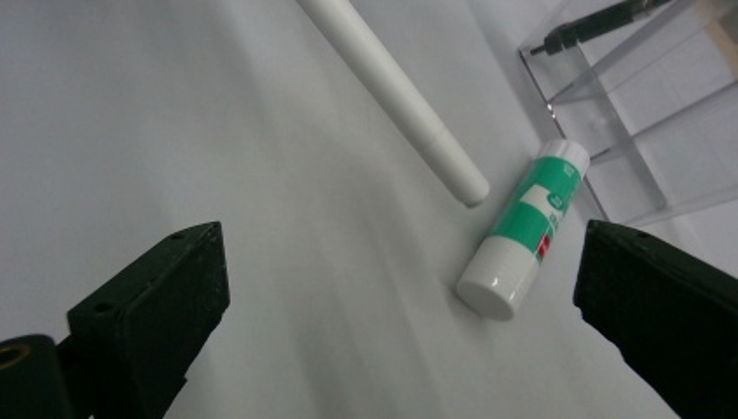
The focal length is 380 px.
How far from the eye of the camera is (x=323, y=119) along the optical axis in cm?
17.5

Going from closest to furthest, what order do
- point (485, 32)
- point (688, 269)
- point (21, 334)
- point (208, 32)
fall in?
point (688, 269) < point (21, 334) < point (208, 32) < point (485, 32)

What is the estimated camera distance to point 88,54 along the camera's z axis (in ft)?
0.492

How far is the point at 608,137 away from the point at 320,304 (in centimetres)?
17.1

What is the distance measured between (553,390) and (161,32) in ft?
0.766

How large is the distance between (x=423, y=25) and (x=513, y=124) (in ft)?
0.254

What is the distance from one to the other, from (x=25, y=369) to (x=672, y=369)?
0.101 meters

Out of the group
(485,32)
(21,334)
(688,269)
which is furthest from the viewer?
(485,32)

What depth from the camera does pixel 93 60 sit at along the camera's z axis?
150 millimetres

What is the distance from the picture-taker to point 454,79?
21.1 centimetres

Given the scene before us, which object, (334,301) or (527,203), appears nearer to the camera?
(334,301)

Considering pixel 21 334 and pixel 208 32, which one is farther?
pixel 208 32

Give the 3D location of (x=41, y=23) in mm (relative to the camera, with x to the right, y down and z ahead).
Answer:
(-129, -73, 148)

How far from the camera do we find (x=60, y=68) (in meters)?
0.145

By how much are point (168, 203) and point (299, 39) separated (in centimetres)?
10.2

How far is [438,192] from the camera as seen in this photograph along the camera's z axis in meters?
0.182

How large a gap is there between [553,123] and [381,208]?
0.426 ft

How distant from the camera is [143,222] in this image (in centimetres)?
13.6

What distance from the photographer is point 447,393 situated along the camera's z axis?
0.151m

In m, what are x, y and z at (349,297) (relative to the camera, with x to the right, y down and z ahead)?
(-0.008, 0.035, 0.151)

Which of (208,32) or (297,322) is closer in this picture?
(297,322)

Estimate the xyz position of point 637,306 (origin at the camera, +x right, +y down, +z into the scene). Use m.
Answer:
(0.052, 0.019, 0.073)

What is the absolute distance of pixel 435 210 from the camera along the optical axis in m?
0.178
